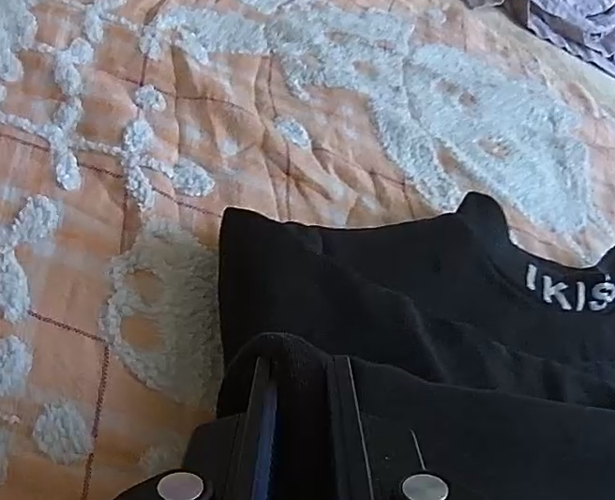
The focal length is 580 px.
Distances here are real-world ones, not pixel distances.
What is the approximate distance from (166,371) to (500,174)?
276mm

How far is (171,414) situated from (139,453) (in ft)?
0.062

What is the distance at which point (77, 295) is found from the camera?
0.654 ft

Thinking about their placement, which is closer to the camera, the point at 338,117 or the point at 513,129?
the point at 338,117

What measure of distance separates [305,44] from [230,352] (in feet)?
0.819

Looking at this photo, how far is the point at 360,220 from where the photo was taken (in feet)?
0.952

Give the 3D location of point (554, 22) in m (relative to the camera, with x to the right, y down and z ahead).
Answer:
(0.327, -0.299, 0.672)

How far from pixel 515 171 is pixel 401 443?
1.123ft

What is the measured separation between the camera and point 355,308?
217 mm

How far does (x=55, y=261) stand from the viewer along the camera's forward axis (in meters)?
0.203

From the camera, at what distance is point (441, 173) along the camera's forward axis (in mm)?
349

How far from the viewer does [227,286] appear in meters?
0.205

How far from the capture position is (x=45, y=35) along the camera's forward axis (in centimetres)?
27.3

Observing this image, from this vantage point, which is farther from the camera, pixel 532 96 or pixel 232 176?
pixel 532 96

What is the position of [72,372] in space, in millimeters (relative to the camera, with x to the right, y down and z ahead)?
(-80, 42, 182)

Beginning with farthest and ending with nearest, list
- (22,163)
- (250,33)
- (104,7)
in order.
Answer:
1. (250,33)
2. (104,7)
3. (22,163)

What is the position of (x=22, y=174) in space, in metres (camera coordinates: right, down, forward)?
(-0.117, -0.031, 0.216)

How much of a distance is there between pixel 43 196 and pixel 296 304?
11.0cm

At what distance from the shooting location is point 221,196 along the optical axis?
0.257 meters

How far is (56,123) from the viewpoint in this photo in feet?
0.784

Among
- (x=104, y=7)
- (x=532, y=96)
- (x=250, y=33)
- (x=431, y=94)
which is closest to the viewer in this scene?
(x=104, y=7)

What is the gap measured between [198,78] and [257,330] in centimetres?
16.4
